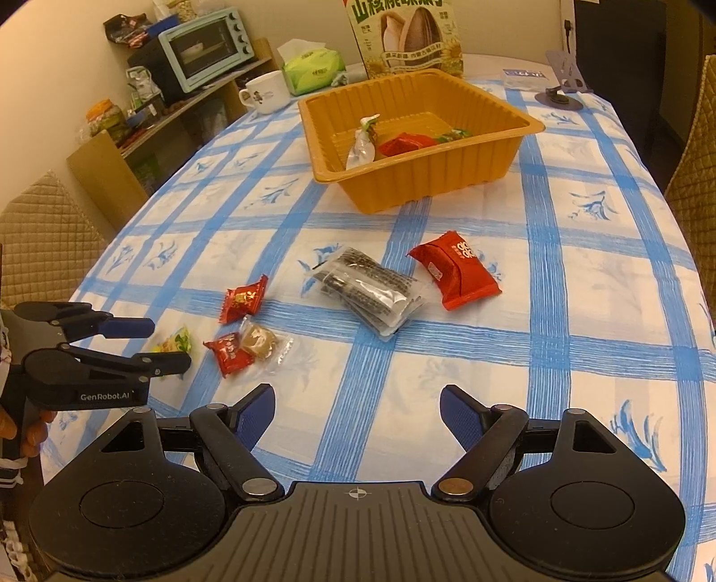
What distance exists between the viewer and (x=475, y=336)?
21.1cm

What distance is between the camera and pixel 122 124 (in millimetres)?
858

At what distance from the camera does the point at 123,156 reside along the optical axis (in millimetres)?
740

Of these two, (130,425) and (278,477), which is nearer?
(130,425)

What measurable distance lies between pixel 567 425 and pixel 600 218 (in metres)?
0.27

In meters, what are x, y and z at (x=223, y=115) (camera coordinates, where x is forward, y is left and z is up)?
(1.148, 0.564, 0.813)

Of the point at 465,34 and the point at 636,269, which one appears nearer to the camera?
the point at 636,269

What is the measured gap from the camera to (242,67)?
3.619 ft

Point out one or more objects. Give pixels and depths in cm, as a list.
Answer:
- red packet (456, 269): 21.7 cm
- sunflower-seed bag (405, 36): 45.4 cm
- dark packet (371, 288): 22.6 cm
- toaster oven (204, 44): 94.2 cm
- phone stand (565, 82): 35.6 cm

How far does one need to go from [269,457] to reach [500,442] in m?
0.16

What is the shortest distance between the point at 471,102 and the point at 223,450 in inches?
16.46

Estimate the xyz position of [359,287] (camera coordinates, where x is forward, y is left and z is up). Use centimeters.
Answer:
(22.9, -0.1, 1.6)

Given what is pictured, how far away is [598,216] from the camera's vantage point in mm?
245

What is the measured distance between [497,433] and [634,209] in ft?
1.05

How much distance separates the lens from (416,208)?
0.30 m

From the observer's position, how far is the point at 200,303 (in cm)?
29.4

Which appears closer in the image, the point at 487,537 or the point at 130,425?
the point at 487,537

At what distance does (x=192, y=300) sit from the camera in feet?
0.99
